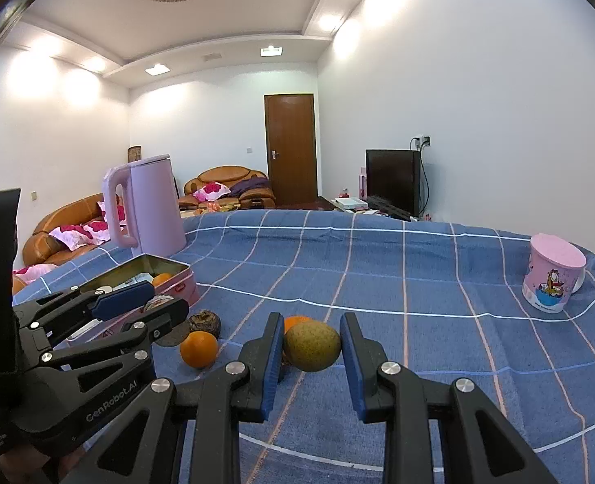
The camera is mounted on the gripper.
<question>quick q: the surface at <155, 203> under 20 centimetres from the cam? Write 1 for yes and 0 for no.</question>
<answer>0</answer>
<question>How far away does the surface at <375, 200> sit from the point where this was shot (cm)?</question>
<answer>203.5 centimetres</answer>
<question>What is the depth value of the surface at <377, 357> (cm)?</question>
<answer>8.0 centimetres</answer>
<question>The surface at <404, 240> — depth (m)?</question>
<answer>0.376 metres</answer>
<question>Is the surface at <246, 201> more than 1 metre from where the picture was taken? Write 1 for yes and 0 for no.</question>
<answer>1</answer>
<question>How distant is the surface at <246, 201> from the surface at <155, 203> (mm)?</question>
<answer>2866 millimetres</answer>
